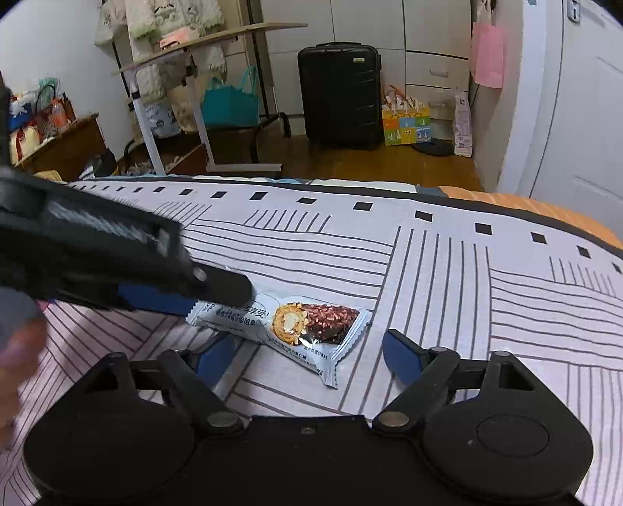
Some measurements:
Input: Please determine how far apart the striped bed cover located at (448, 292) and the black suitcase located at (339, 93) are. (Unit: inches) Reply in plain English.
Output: I'd say 48.7 inches.
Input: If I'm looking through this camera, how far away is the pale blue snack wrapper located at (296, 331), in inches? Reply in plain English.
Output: The pale blue snack wrapper located at (296, 331) sits about 5.6 inches away.
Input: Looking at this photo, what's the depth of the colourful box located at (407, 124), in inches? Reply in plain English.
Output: Looks like 49.6 inches.
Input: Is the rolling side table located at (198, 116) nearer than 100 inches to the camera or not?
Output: yes
